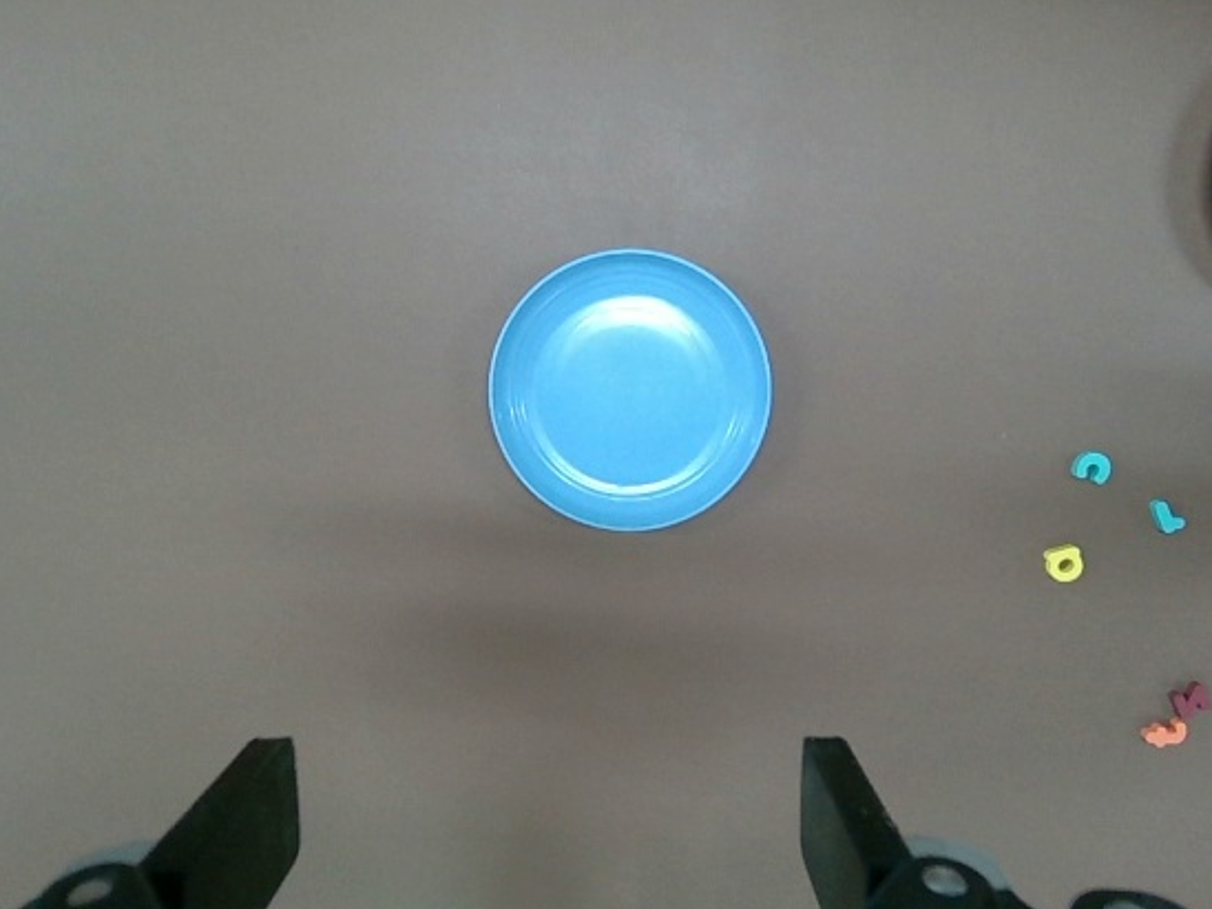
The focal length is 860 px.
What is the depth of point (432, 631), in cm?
64.8
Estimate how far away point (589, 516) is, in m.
0.61
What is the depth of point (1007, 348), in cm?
61.8
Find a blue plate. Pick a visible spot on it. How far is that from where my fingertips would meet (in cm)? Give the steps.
Where the fingertips would meet: pixel (552, 756), depth ≈ 16.4 cm
Blue plate: pixel (631, 372), depth ≈ 61.3 cm
Ahead = object depth - fingertip depth = 61.3 - 16.4 = 44.9 cm
Right of the fingertips ≈ 2.8 cm
Down from the fingertips ≈ -10.5 cm
Distance = √(ahead² + right² + down²) = √(44.9² + 2.8² + (-10.5)²) = 46.2 cm
